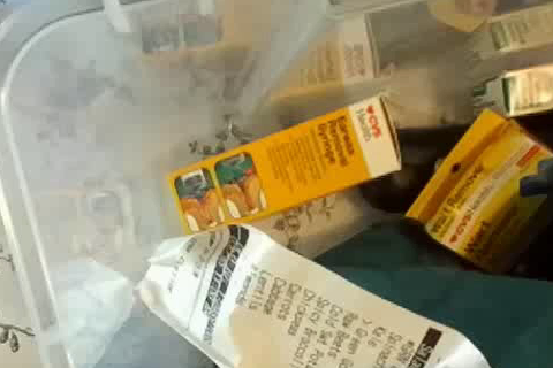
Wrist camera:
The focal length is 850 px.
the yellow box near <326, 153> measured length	5.2 inches.
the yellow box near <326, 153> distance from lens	18.7 inches.
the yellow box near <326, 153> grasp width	1.6 inches.
